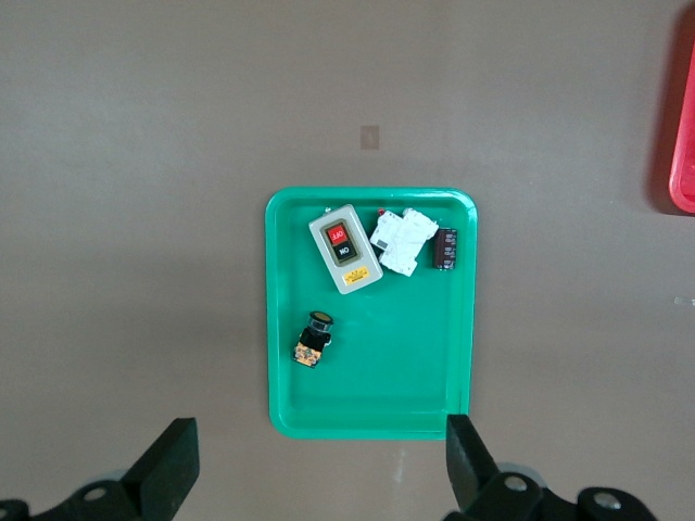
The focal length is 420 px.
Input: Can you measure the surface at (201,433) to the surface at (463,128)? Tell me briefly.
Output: About 545 mm apart.
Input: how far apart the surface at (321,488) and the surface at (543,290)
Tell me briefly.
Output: About 418 mm, straight-line.
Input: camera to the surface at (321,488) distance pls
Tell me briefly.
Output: 603 mm, roughly.
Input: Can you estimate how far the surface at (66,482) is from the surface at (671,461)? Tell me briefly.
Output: Straight line: 867 mm.
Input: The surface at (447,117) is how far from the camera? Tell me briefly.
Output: That's 529 mm.
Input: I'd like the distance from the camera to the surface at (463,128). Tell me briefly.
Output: I'd say 530 mm.
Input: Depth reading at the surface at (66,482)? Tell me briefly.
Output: It's about 604 mm away.
